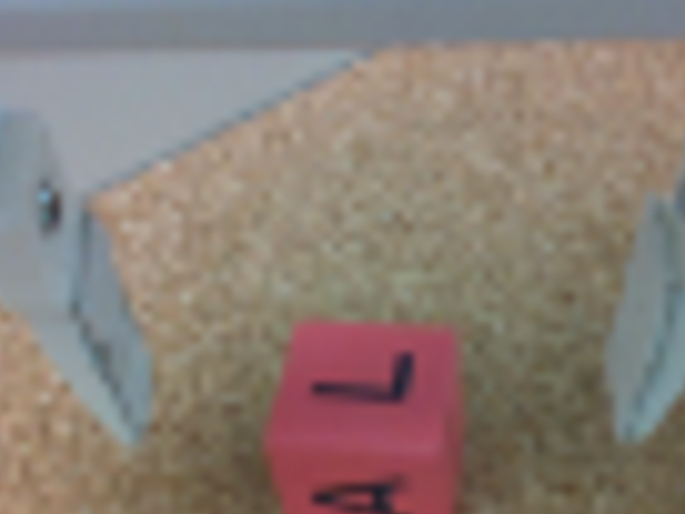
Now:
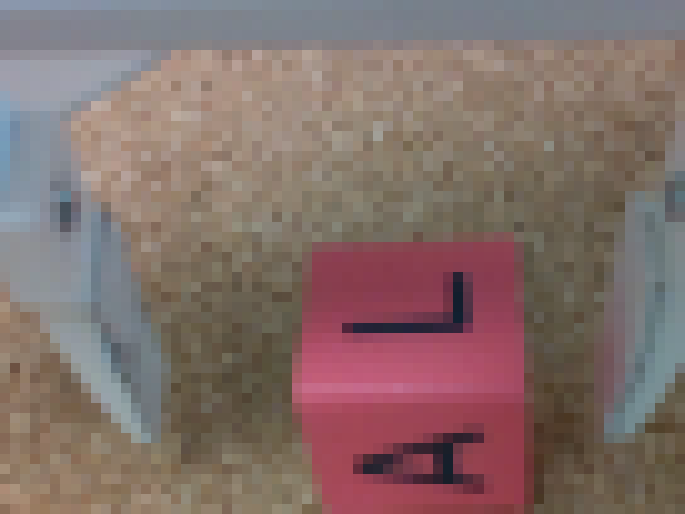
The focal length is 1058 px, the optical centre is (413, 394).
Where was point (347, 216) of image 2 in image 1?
[350, 285]
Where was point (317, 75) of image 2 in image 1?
[343, 161]
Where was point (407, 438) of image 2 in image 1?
[352, 478]
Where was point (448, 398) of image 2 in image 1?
[382, 450]
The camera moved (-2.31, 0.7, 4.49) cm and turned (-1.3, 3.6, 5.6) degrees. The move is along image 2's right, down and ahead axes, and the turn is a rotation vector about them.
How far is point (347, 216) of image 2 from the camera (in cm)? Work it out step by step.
Match in image 1: (350, 285)
Lens distortion: small
Corrected for the turn = (350, 285) rotated by (1.3, -3.6, -5.6) degrees = (271, 270)
Disparity in x = 271 − 347 = -76 px
Pixels from centre = 271 − 413 = -142 px
Depth = (focal length × move right − pixels from centre × move ahead) / disparity = (1058 × (-2.31) − (-142) × 4.49) / (-76) = (-2443.98 − (-637.58)) / (-76) = -1806.4 / (-76) = 23.8 cm
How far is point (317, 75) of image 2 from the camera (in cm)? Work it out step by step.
Match in image 1: (343, 161)
Lens distortion: small
Corrected for the turn = (343, 161) rotated by (1.3, -3.6, -5.6) degrees = (251, 145)
Disparity in y = 145 − 75 = 70 px
Pixels from centre = 145 − 394 = -249 px
Depth = (focal length × move down − pixels from centre × move ahead) / disparity = (1058 × 0.7 − (-249) × 4.49) / 70 = (740.6 − (-1118.01)) / 70 = 1858.61 / 70 = 26.6 cm
